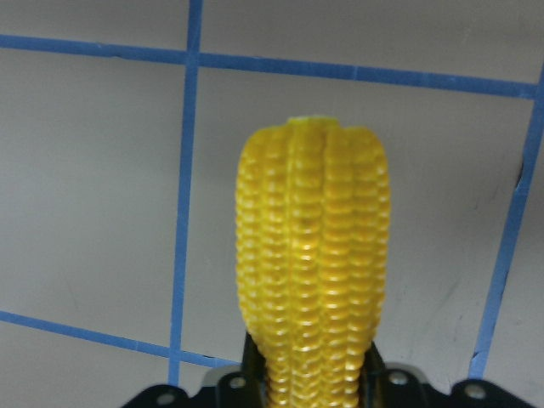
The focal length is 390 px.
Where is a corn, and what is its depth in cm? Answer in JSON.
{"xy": [312, 183], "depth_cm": 10.7}
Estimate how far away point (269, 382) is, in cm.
12.6
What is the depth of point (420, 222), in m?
0.281
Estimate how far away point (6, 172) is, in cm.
32.8
